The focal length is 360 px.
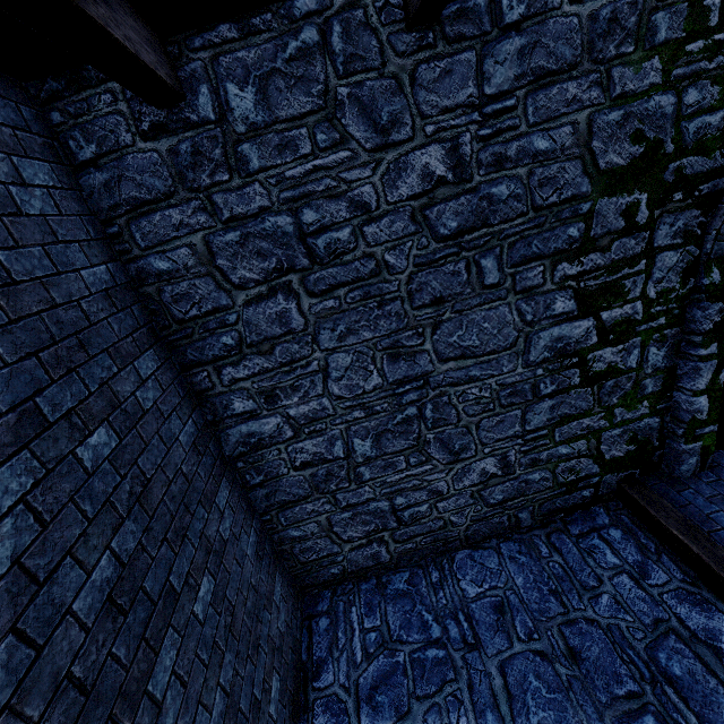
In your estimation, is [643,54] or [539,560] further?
[539,560]

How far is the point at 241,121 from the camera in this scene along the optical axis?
9.46 feet

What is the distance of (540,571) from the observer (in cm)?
440

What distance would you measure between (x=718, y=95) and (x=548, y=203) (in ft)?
5.48

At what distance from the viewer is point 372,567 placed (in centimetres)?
491

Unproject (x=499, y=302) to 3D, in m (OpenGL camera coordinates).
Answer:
(1.40, 0.61, -3.69)

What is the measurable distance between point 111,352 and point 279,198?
181 cm

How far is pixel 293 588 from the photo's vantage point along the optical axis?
185 inches

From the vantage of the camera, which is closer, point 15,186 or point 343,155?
point 15,186

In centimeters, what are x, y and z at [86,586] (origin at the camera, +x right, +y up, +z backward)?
(-146, -119, -192)

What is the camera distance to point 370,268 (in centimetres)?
343

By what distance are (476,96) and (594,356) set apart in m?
2.91

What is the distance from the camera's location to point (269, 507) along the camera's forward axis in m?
4.34

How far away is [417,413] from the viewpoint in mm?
4078

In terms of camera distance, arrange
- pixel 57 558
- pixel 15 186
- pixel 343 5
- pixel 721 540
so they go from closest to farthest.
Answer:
pixel 57 558 < pixel 15 186 < pixel 343 5 < pixel 721 540

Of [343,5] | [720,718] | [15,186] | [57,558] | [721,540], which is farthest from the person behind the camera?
[721,540]

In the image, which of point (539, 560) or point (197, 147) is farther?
point (539, 560)

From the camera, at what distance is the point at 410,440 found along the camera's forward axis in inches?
166

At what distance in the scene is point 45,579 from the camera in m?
1.73

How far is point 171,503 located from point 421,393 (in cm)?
255

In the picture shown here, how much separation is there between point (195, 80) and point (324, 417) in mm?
3130

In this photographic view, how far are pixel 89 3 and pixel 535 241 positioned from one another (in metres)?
3.49

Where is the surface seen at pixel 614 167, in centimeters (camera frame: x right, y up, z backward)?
(232, 178, -333)
